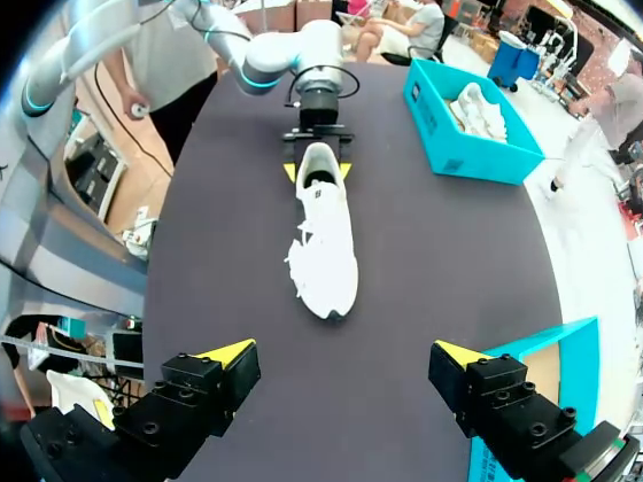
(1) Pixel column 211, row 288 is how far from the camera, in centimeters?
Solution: 41 cm
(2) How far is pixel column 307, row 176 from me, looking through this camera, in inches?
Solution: 17 in
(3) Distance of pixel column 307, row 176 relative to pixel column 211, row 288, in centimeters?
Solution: 27 cm
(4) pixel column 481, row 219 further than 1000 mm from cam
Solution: No
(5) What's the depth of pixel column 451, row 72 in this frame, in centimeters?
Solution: 54 cm
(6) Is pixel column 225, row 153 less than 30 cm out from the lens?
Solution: No
